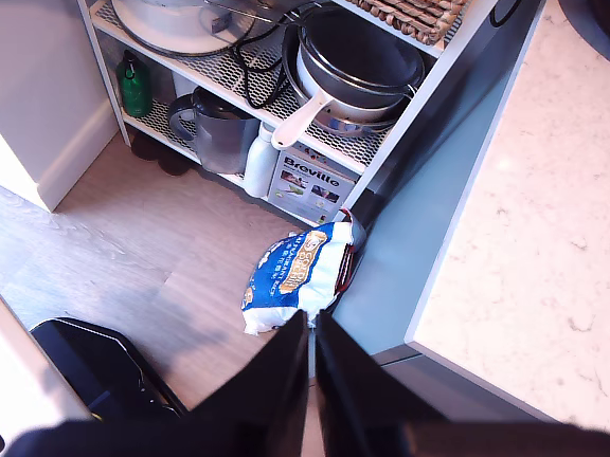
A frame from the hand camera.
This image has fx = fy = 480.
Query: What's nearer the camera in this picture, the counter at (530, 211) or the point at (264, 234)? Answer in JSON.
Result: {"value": "counter at (530, 211)"}
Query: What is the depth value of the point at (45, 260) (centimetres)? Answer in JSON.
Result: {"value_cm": 118.2}
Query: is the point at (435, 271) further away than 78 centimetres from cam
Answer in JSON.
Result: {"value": false}
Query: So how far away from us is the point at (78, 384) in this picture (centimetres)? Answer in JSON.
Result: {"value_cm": 101.3}
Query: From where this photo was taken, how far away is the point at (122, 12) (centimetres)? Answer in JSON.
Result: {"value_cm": 84.7}
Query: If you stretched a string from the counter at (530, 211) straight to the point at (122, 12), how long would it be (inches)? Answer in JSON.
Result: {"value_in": 30.3}
